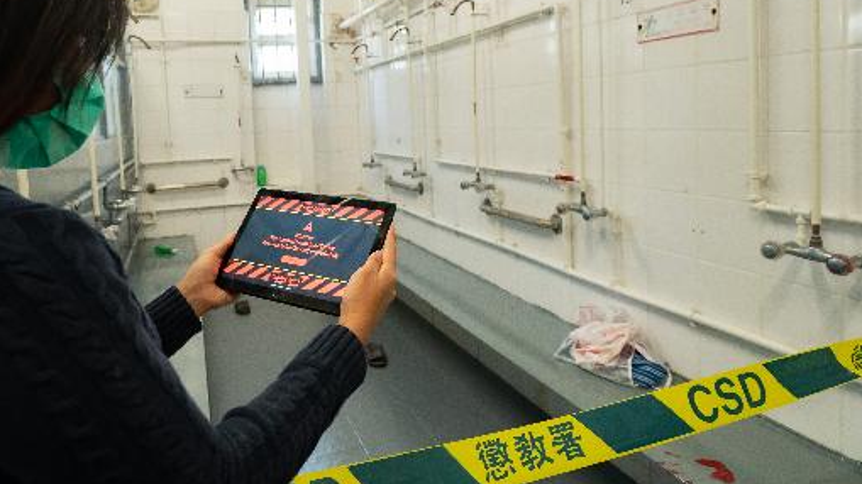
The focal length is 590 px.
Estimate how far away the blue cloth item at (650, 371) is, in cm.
218.9
